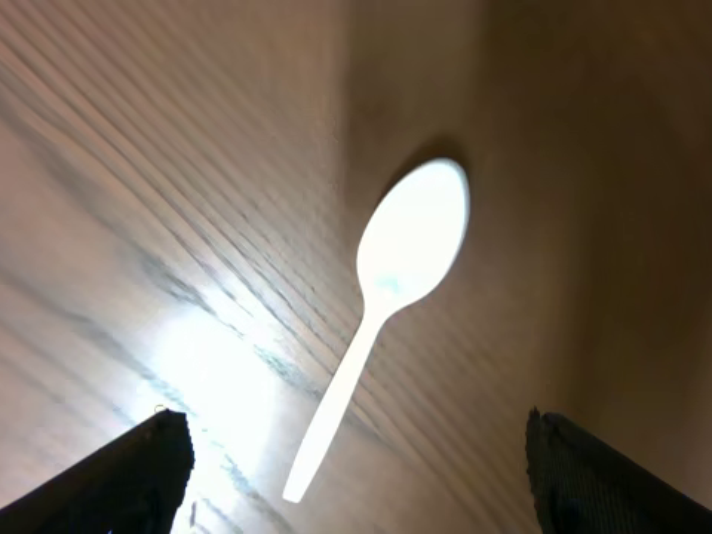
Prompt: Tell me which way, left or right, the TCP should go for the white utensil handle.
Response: It's left for the white utensil handle.

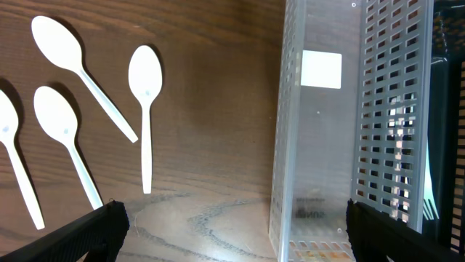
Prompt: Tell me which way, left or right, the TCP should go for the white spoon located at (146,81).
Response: It's left for the white spoon located at (146,81).

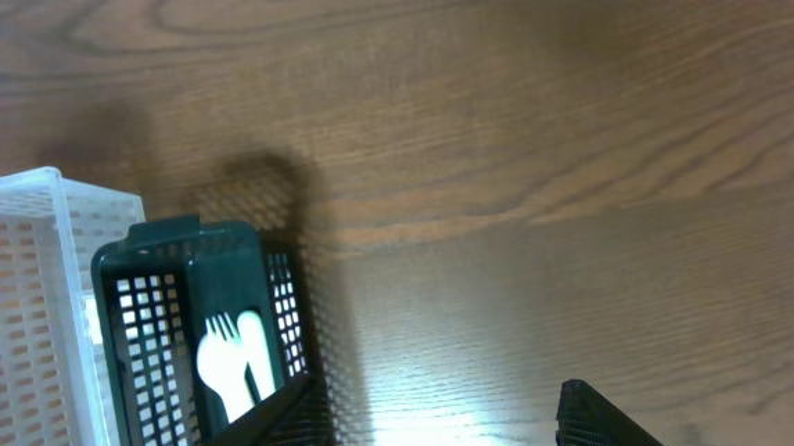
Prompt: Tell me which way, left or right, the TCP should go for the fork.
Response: It's left for the fork.

